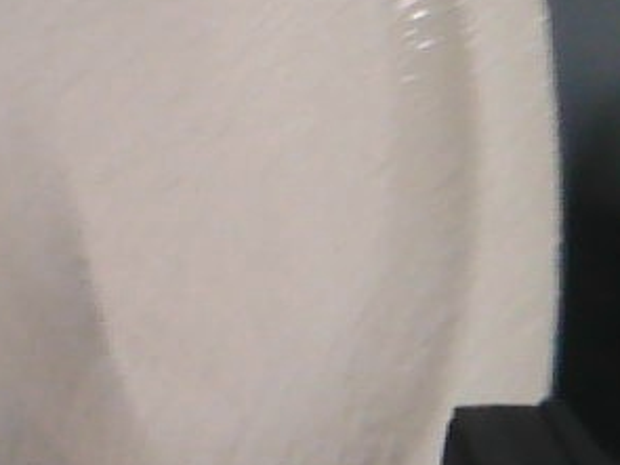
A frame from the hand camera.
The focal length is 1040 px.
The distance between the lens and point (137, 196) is 150 mm.
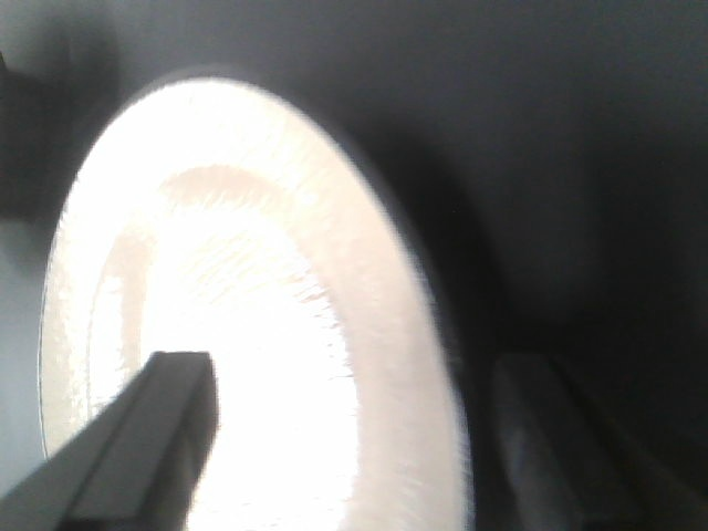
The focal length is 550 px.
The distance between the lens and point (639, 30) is 131 mm.
